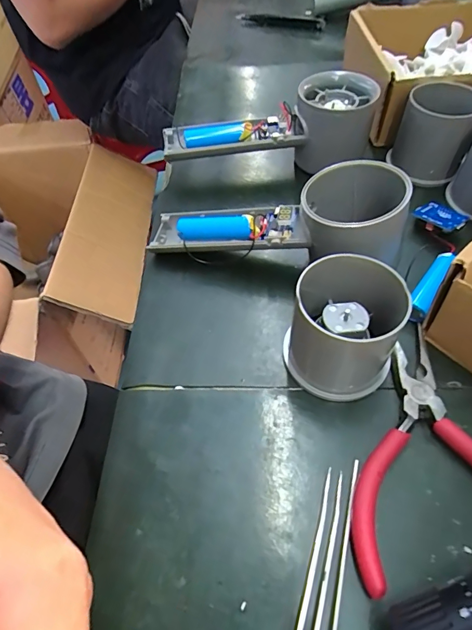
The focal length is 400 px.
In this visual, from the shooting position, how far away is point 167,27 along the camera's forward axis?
29.73 inches

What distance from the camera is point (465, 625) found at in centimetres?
12.0

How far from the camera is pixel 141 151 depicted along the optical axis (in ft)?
3.120

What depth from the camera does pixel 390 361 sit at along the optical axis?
207mm

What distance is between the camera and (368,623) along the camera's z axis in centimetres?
15.4

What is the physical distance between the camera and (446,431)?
18.5 cm

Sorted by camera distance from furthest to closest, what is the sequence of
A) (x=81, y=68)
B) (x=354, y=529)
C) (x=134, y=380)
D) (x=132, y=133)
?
(x=132, y=133), (x=81, y=68), (x=134, y=380), (x=354, y=529)

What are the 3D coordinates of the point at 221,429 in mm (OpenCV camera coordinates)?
(-7, 58, 200)

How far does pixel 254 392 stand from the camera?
8.30 inches

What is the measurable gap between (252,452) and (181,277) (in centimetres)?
12.5

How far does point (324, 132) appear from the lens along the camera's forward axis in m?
0.288

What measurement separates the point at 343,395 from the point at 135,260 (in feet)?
2.337

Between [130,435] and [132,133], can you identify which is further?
[132,133]

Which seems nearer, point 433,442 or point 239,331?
point 433,442

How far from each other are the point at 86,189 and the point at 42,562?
0.876 m

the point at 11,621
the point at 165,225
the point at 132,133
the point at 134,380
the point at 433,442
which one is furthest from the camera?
the point at 132,133

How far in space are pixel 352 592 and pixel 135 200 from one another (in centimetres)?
85.9

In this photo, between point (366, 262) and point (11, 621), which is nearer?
point (11, 621)

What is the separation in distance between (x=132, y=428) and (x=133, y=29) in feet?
2.628

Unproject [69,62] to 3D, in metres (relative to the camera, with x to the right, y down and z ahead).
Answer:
(-0.312, -0.472, 0.740)

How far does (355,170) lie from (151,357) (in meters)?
0.164

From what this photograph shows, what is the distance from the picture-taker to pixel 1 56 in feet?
3.560

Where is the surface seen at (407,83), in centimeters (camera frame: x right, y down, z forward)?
(12.6, -17.0, 29.1)
